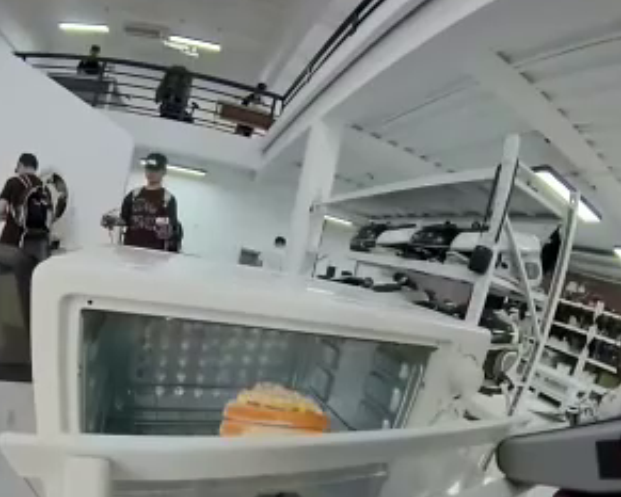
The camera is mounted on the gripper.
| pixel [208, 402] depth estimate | 43.1 cm |
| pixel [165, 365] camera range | 40.3 cm |
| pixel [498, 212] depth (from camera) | 126.4 cm |
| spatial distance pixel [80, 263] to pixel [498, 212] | 142.8 cm |
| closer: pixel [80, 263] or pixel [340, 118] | pixel [80, 263] |
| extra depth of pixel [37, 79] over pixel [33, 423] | 244.4 cm |
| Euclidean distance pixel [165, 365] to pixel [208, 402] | 9.1 cm |
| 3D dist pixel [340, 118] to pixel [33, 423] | 329.7 cm |
